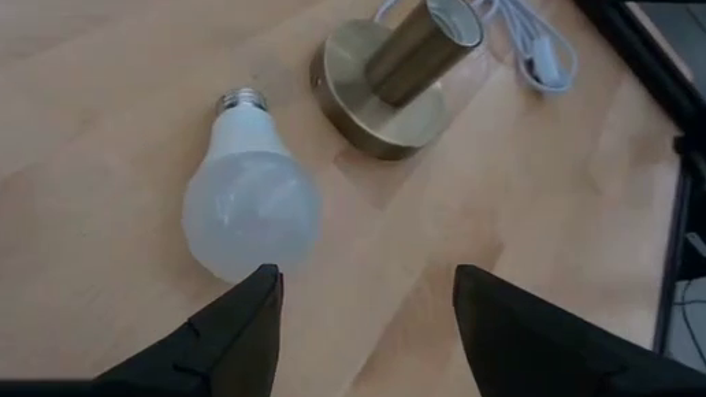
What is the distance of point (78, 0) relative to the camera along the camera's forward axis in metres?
0.202

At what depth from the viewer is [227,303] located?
81 mm

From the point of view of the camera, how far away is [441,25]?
231 mm

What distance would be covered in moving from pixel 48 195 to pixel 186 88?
8.5cm

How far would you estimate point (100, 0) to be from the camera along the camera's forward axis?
0.209 metres

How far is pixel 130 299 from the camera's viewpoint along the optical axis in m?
0.166

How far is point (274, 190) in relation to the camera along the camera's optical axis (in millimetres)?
166

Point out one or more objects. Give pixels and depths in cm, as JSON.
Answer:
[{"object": "bulb", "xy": [251, 206], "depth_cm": 16.1}]

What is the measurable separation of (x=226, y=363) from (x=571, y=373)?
0.164ft

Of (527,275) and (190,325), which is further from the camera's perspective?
(527,275)

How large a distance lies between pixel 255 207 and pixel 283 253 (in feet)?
0.073

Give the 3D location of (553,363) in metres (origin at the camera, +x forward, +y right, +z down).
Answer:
(0.068, 0.030, 0.025)

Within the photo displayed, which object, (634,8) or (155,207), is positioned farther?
(634,8)

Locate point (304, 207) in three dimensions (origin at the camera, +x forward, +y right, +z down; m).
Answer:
(0.175, -0.020, 0.004)

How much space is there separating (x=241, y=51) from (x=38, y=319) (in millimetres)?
168

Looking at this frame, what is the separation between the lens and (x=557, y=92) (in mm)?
436

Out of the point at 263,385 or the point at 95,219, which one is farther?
the point at 95,219

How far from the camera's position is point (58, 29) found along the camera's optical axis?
0.190 meters
